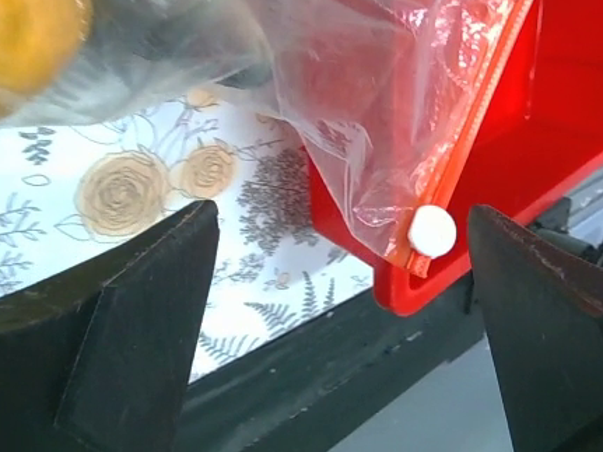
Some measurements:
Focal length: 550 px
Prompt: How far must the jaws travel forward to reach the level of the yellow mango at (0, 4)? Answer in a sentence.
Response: Projected onto the approach axis, the distance from the fingertips to the yellow mango at (0, 4) comes to 0.9 cm.

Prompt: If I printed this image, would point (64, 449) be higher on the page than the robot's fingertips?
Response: No.

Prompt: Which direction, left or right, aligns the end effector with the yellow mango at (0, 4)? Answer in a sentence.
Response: The yellow mango at (0, 4) is positioned to the gripper's left.

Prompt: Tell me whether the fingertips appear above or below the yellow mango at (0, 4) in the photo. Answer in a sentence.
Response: The fingertips appear below the yellow mango at (0, 4) in the photo.

